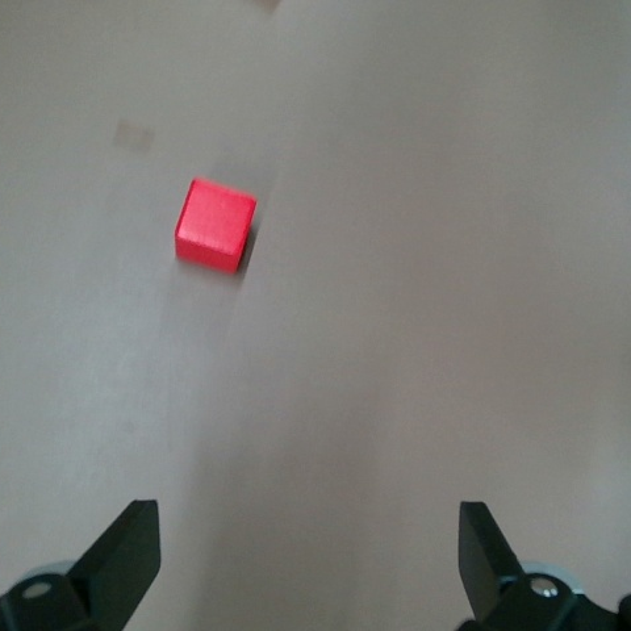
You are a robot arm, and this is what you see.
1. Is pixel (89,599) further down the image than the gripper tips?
yes
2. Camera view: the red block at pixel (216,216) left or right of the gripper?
left
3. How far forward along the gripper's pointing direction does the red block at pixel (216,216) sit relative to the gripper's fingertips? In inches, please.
8.6 in
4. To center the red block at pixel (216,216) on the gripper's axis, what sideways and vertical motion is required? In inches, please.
3.2 in left, 4.7 in up
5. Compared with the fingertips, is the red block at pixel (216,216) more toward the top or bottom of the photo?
top
